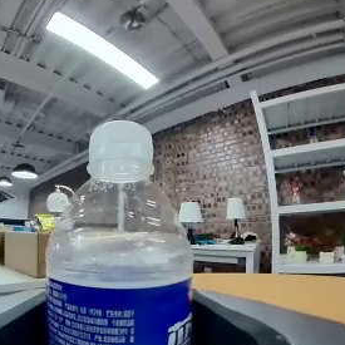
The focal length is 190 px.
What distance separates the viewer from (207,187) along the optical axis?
239.0 centimetres

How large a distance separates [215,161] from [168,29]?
160.6cm

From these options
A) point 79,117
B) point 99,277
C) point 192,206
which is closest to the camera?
point 99,277

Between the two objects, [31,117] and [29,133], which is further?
[29,133]

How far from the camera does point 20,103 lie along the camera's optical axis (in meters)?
2.289

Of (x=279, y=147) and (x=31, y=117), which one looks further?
(x=31, y=117)

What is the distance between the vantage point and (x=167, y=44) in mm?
2153

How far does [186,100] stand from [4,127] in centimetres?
348.9

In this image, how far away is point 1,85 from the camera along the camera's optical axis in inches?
71.74

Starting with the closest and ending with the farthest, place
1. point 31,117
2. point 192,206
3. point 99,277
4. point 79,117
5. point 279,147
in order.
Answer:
point 99,277, point 192,206, point 279,147, point 31,117, point 79,117

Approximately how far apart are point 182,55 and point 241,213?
202.7 centimetres

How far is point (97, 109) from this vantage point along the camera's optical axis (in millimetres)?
2784

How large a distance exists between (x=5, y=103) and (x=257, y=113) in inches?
122.34

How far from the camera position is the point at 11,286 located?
0.313 metres

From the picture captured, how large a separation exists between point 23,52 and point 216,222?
3140mm

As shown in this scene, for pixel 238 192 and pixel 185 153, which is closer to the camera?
pixel 238 192

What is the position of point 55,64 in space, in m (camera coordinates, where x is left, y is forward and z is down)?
(1.426, 2.048, -1.496)

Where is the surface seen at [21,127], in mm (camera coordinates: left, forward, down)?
(3084, 3168, -1086)

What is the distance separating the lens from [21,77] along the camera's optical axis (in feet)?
5.848

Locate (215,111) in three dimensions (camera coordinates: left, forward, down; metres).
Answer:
(-0.573, 2.552, -0.804)

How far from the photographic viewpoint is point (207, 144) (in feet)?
8.240

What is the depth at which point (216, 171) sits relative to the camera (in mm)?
2377

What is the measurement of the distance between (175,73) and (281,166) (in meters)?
1.841
